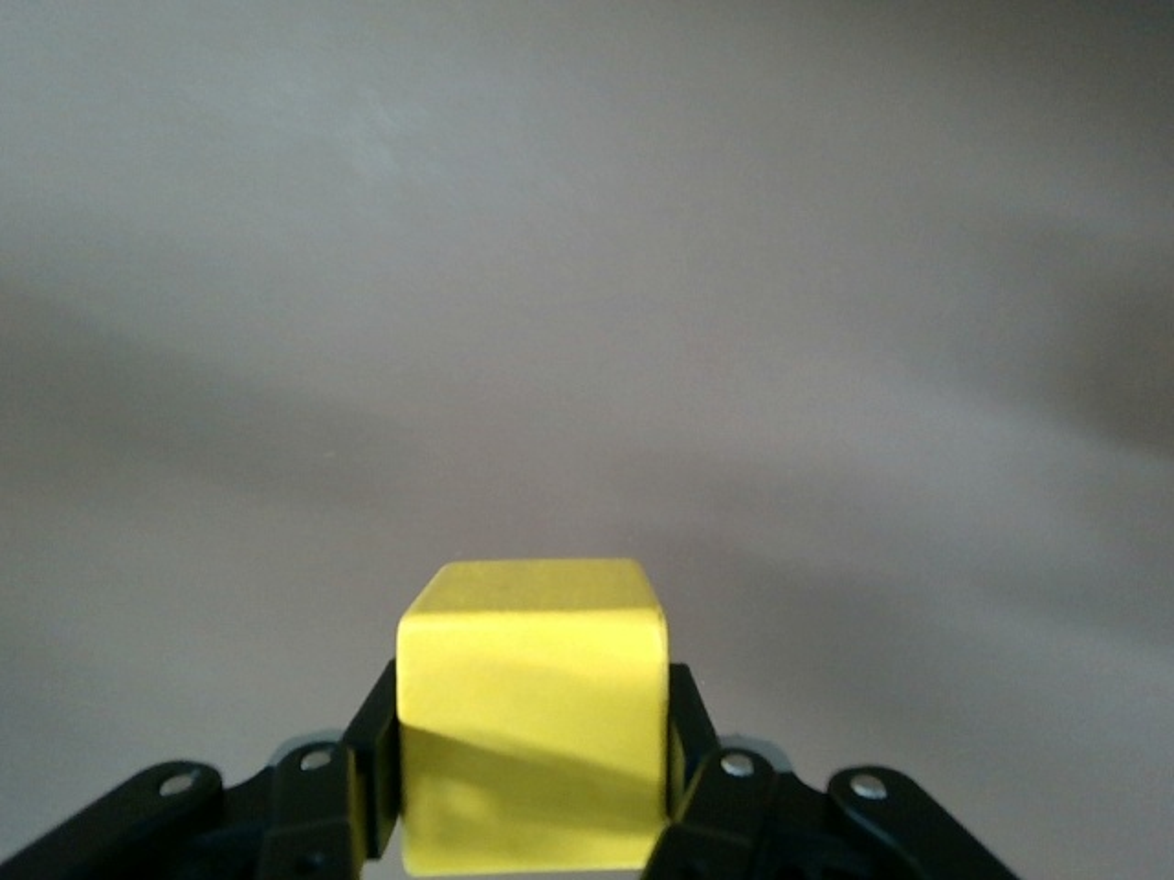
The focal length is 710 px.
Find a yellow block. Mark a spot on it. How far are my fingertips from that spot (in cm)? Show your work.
Where the fingertips would meet: at (544, 701), depth: about 16.4 cm
Yellow block: at (532, 664), depth: about 13.2 cm
Forward = object depth - fingertip depth = 13.2 - 16.4 = -3.2 cm
Right of the fingertips: about 0.0 cm
Down from the fingertips: about -1.9 cm
Straight-line distance = sqrt(forward^2 + right^2 + down^2) = sqrt((-3.2)^2 + 0.0^2 + (-1.9)^2) = 3.7 cm
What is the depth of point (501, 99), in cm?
36.2
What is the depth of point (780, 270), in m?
0.369
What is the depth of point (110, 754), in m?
0.447
